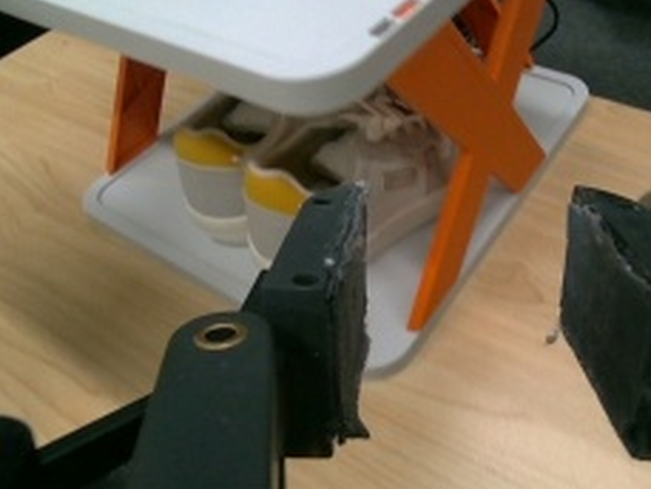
Is pixel column 95, row 72 or is the shoes at column 285, row 180 the farther one from the camera? Answer in a sentence.
=> Pixel column 95, row 72 is deeper.
How much greater is the camera distance to pixel column 547, row 214 than to pixel column 191, row 46? Tell me briefly.
=> 0.150 metres behind.
Looking from the camera, how much further away is pixel column 638, row 27 than pixel column 277, row 61? Tell me briefly.
=> Looks like 1.337 metres.
Next, the distance between the shoes at column 285, row 180 and pixel column 95, row 72. Answer in a sentence.
=> That's roughly 0.309 metres.
Which lies at the greater depth: pixel column 424, row 254 or pixel column 504, row 46? Answer in a sentence.
=> That's pixel column 424, row 254.
Based on this photo, what's the distance between pixel column 277, row 61 and pixel column 504, row 46? Answer in a sentence.
=> That's roughly 0.120 metres.
Kindly provide the distance between pixel column 638, row 27 and pixel column 191, row 46. Tell me briefly.
=> Approximately 1.668 metres.
